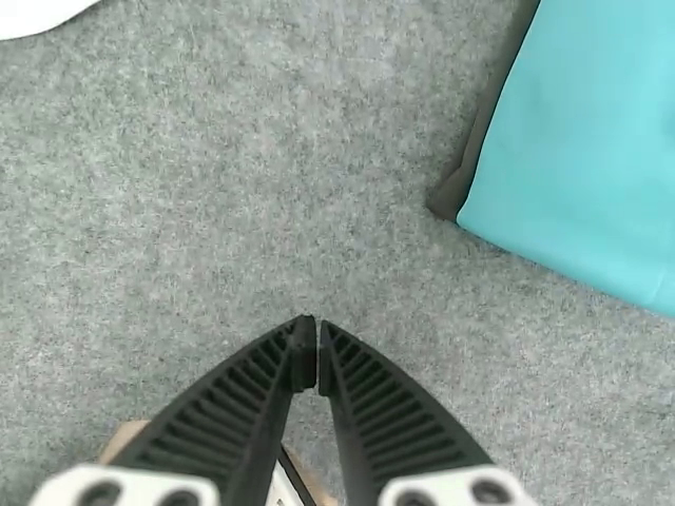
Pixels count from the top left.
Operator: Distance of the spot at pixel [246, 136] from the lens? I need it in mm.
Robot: About 239 mm
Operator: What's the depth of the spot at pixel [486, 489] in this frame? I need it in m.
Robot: About 0.074 m
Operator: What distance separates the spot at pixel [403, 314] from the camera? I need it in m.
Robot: About 0.260 m
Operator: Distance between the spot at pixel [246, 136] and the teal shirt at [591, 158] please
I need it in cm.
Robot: About 16.7 cm
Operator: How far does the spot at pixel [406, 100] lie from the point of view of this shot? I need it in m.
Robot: About 0.248 m
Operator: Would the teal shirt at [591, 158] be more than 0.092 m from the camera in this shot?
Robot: Yep
